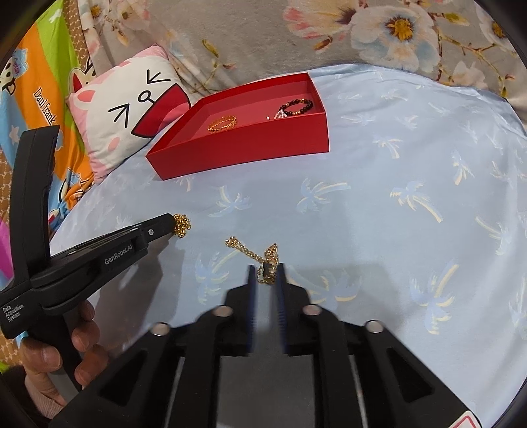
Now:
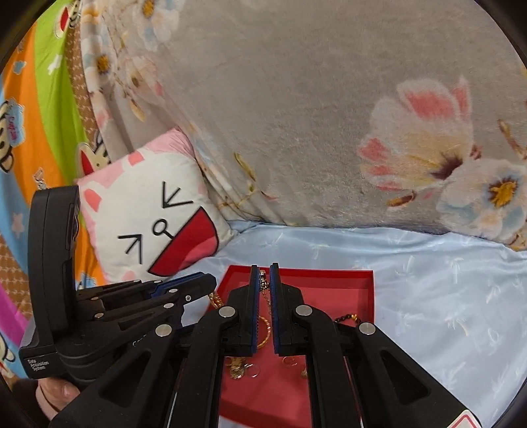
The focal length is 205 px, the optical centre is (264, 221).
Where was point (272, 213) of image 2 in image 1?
[232, 82]
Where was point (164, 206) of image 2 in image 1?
[148, 82]
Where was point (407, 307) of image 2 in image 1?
[344, 92]
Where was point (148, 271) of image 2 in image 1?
[132, 132]
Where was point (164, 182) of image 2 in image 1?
[148, 69]
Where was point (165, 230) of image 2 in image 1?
[148, 98]
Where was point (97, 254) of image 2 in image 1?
[86, 136]
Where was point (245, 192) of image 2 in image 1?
[210, 70]
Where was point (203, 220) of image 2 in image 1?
[178, 91]
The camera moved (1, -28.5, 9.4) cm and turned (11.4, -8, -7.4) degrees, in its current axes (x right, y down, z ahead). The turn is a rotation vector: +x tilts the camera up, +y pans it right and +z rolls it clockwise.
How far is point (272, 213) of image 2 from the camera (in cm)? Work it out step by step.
In image 1: (232, 82)
Lens distortion: too large to triangulate
Depth by eye: about 46.2 cm
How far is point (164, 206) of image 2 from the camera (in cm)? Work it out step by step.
In image 1: (148, 82)
Lens distortion: too large to triangulate
Depth by eye: about 39.7 cm
